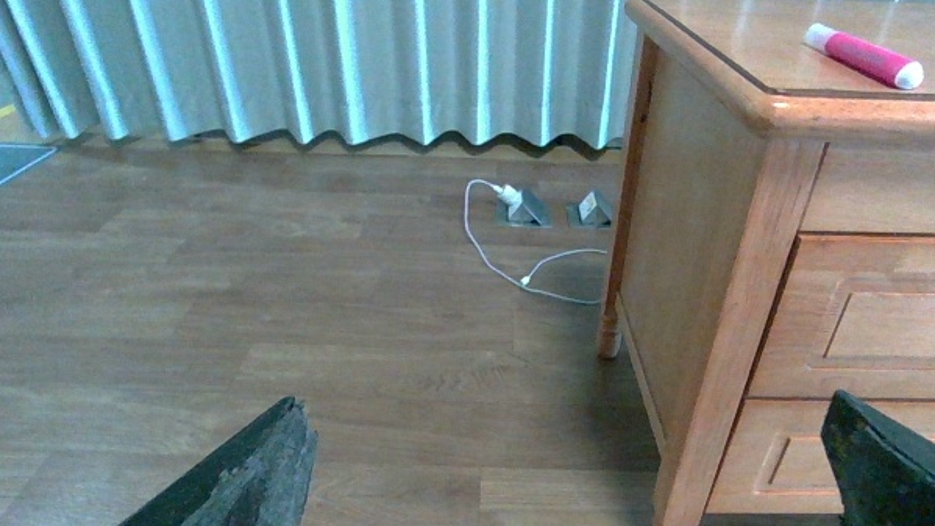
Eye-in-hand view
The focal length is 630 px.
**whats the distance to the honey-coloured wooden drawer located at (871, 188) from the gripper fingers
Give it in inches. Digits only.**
15.4

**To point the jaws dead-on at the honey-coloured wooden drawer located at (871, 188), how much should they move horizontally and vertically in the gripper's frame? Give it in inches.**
right by 9.2 and down by 2.7

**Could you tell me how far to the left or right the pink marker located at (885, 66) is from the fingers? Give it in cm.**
right by 23.1

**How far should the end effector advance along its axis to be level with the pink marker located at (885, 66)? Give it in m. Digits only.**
0.324

